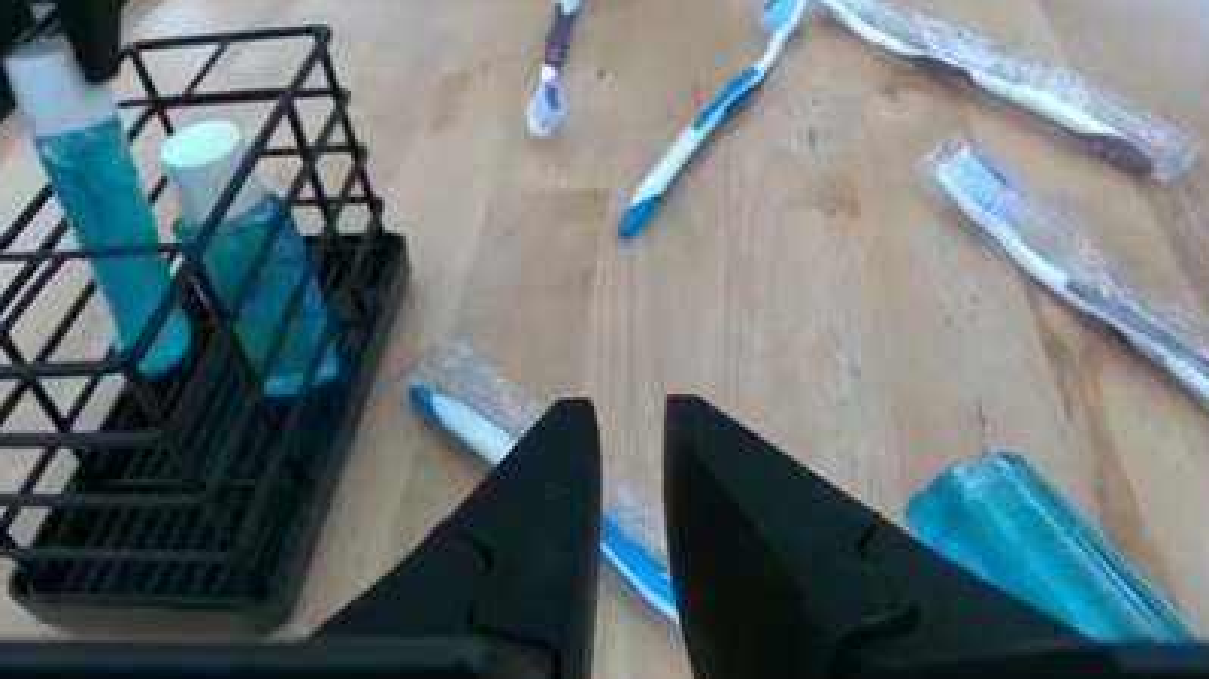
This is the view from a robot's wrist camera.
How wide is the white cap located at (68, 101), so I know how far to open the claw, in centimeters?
1.8 centimeters
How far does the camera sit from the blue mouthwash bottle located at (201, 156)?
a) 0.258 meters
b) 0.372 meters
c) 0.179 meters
a)
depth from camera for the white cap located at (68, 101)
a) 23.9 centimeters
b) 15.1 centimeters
a)
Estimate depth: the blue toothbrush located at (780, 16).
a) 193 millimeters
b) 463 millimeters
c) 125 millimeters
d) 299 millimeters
b)
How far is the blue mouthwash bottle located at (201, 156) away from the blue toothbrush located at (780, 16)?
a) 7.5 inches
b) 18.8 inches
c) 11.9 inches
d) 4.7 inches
c)
